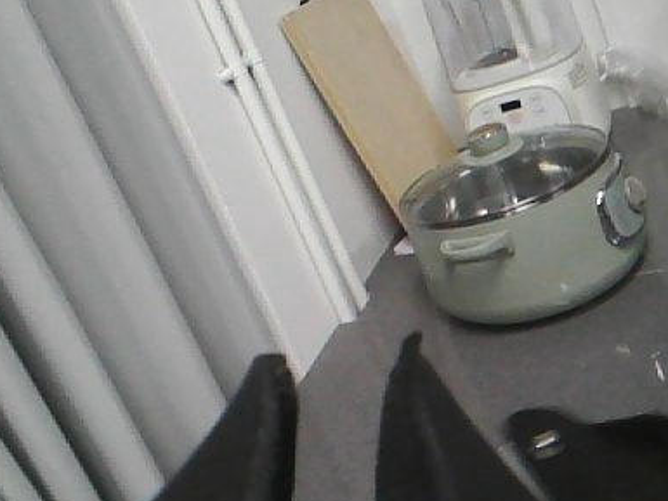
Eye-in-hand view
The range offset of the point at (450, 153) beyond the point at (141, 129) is 52.4 centimeters.
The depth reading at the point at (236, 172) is 96.9 centimeters.
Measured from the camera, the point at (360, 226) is 118.5 centimeters away.
